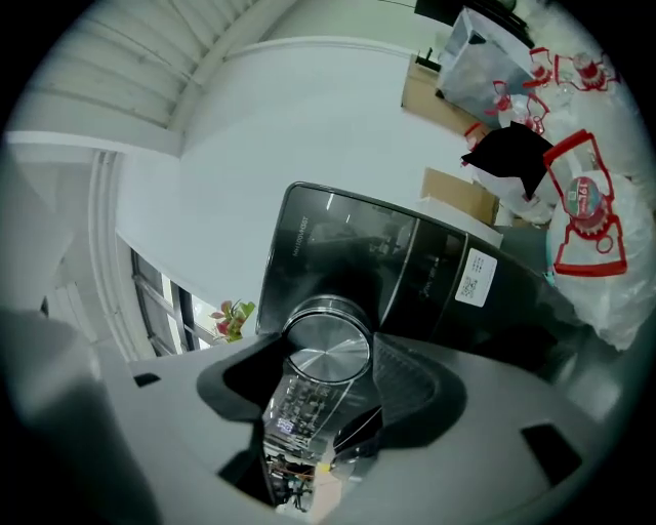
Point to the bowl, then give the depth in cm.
no bowl visible
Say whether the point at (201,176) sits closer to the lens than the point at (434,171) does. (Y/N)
N
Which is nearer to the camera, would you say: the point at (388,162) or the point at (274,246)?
point at (274,246)
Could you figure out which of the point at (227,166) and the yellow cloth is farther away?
not in frame
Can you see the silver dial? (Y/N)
Y
